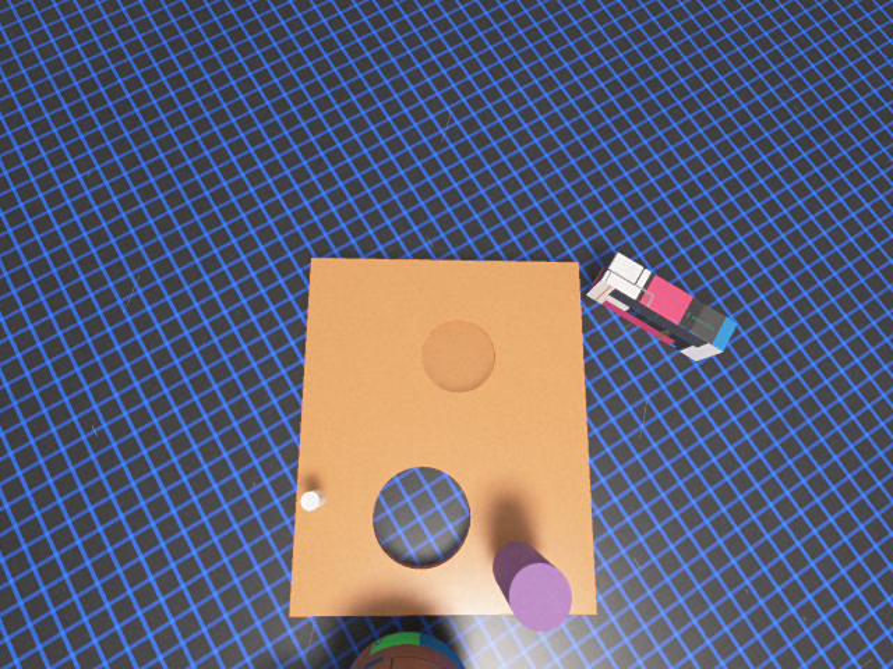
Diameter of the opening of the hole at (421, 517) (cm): 5
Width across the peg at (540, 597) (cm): 3
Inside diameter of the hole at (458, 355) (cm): 4
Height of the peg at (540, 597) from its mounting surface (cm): 6
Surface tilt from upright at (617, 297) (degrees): 1
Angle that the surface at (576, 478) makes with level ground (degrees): 0
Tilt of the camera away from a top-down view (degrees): 13
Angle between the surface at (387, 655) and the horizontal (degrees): 88
